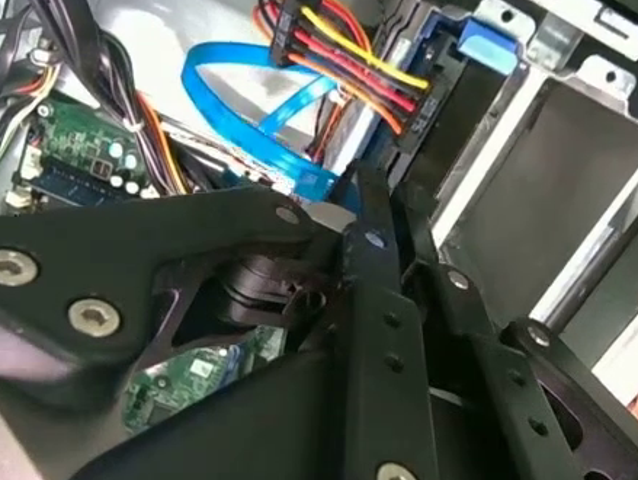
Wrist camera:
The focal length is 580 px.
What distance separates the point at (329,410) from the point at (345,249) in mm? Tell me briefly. 41 millimeters
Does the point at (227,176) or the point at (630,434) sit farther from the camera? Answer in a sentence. The point at (227,176), it's more distant.
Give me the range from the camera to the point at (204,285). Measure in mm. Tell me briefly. Roughly 106 millimeters from the viewpoint.
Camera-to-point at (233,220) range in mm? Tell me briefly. Around 102 millimeters.
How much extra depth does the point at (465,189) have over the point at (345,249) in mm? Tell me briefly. 73 millimeters.
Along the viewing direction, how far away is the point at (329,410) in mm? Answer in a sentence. That's 76 millimeters.
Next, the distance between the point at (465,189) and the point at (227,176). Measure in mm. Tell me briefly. ~138 millimeters
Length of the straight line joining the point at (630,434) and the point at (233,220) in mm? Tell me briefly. Somewhere around 78 millimeters.
